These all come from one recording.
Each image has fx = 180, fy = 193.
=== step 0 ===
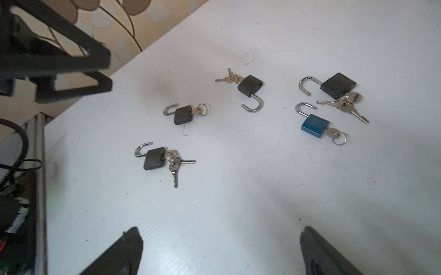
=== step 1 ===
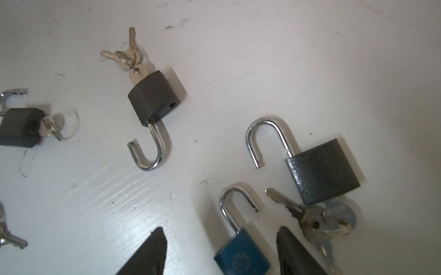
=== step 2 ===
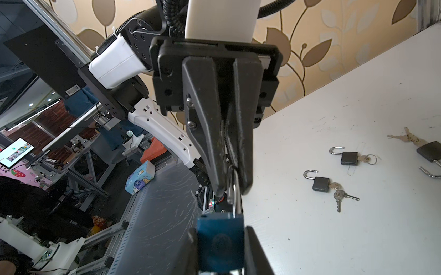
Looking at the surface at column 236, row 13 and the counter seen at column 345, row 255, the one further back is the counter seen at column 345, row 255.
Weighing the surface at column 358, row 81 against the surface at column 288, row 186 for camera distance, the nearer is the surface at column 288, row 186.
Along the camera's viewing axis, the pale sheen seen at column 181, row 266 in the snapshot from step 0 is 198 millimeters out.
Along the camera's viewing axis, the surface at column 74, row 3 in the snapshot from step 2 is 567 millimeters out.
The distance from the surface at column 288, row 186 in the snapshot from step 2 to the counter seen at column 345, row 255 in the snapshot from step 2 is 166 millimeters.
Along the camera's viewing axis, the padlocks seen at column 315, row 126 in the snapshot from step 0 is 222 millimeters out.
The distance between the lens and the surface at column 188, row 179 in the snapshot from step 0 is 251 millimeters.
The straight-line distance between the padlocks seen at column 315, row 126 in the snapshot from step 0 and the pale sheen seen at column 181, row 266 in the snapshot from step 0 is 222 millimeters.
